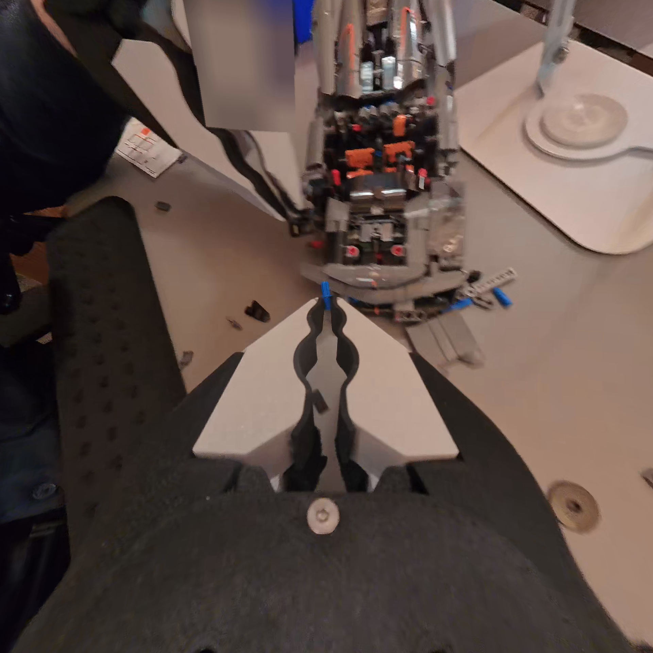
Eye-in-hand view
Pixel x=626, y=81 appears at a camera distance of 25.0 centimeters.
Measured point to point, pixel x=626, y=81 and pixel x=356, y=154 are 27.1 centimeters apart.
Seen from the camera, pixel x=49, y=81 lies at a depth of 22.6 centimeters.
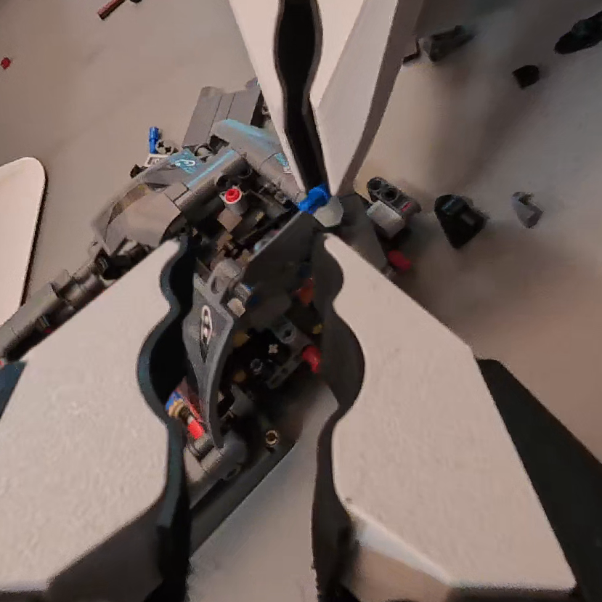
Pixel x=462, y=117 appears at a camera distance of 24.4 centimeters.
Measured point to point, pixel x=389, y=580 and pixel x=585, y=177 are 18.7 centimeters apart.
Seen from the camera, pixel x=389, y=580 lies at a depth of 6.8 centimeters.
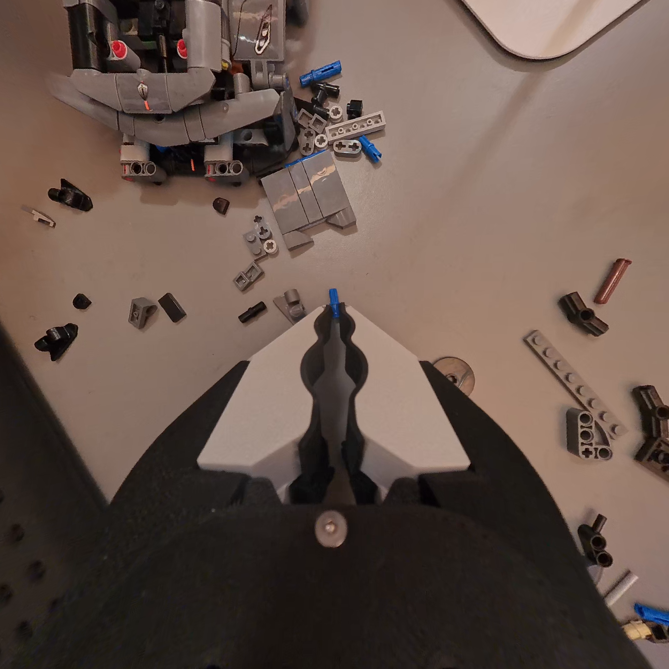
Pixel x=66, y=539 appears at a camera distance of 14.6 centimeters.
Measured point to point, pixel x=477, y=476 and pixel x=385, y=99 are 18.9 centimeters apart.
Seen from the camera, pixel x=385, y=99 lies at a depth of 15.7 centimeters.
